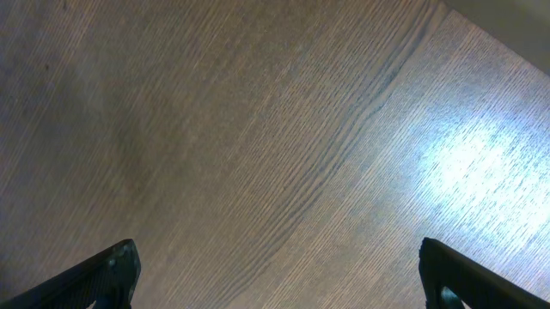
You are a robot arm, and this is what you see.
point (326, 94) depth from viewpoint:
26.4 cm
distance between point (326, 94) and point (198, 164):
14.2 cm
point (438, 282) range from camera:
8.4 cm
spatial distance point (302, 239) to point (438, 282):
20.5 cm
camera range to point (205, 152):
27.7 cm
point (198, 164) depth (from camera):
27.9 cm
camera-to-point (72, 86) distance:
27.7 cm
